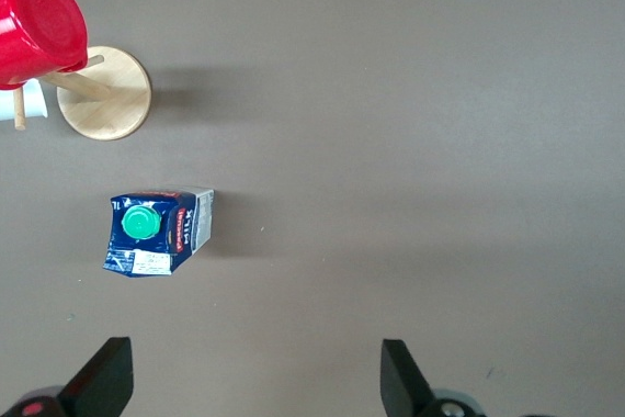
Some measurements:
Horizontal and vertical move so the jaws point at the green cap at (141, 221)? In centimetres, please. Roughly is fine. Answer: left: 12, up: 3
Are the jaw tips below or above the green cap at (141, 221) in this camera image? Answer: below
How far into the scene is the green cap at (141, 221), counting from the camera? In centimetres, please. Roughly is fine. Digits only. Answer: 40
